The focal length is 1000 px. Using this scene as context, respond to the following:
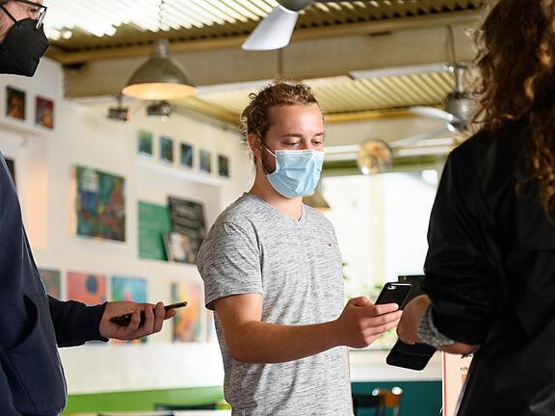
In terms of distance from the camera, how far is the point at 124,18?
25.8ft

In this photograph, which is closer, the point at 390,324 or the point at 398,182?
the point at 390,324

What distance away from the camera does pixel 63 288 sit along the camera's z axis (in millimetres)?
8328

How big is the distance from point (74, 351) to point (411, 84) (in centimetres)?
429

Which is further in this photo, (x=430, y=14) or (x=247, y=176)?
(x=247, y=176)

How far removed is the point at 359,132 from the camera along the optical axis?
460 inches

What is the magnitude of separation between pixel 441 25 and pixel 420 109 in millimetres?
685

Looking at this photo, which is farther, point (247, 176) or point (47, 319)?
point (247, 176)

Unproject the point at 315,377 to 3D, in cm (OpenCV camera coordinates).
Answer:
(9, 41, 239)

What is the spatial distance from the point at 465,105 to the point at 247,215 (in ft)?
16.8

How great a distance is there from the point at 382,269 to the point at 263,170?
9.68 metres

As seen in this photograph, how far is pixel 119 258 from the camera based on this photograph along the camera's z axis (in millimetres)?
9326

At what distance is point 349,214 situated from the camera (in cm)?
1245

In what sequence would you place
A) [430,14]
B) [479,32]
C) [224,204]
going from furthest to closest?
[224,204] > [430,14] > [479,32]

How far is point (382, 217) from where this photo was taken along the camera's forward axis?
483 inches

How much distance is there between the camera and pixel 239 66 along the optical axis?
8519mm

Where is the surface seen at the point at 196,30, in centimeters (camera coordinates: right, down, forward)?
(-68, -148, 835)

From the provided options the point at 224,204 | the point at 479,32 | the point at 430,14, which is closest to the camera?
the point at 479,32

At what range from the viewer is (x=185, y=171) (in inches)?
413

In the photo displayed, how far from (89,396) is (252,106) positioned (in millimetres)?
6397

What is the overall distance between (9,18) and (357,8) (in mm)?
5829

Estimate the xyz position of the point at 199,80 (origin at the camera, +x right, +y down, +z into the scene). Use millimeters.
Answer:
(-665, -1095, 8600)

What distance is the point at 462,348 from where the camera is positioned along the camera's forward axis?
5.73ft
